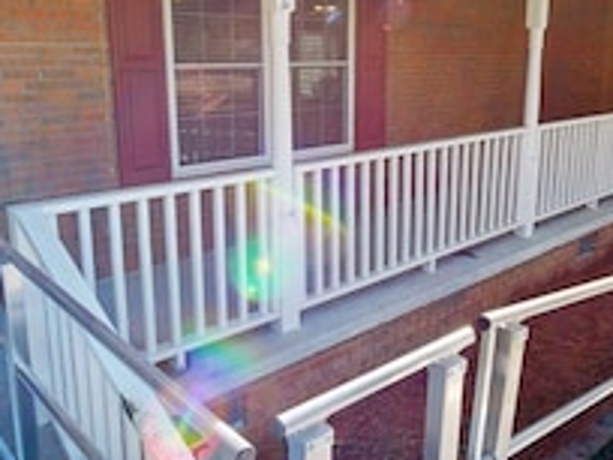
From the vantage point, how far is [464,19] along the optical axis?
649 centimetres

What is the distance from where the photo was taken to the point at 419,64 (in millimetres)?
6215

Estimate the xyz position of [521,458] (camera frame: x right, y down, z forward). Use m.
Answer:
(1.24, 1.28, 3.88)

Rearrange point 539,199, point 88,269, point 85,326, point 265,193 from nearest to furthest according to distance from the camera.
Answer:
1. point 85,326
2. point 88,269
3. point 265,193
4. point 539,199

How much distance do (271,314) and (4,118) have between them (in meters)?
1.94

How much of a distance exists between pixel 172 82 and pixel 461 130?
3400 millimetres

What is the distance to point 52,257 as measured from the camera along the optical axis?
2617 millimetres

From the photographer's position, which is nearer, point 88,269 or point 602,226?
point 88,269

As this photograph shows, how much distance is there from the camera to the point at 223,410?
348 cm

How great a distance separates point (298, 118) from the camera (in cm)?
559

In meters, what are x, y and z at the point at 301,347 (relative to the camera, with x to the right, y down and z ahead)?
(-0.01, 0.62, 3.72)

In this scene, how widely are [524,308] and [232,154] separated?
3292 millimetres

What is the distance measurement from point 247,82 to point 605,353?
3354 millimetres

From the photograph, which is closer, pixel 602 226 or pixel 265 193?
pixel 265 193

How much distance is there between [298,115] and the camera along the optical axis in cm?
558

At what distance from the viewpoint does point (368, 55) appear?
573cm

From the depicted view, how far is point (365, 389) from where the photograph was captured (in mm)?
1691

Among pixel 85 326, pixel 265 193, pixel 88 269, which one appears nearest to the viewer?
pixel 85 326

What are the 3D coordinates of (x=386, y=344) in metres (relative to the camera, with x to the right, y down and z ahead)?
(0.53, 0.72, 4.40)

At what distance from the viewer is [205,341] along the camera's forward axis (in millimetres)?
3438

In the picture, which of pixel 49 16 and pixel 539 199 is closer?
pixel 49 16

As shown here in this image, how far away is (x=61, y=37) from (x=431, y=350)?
3212 millimetres

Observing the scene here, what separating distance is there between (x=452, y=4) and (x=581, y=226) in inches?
96.7
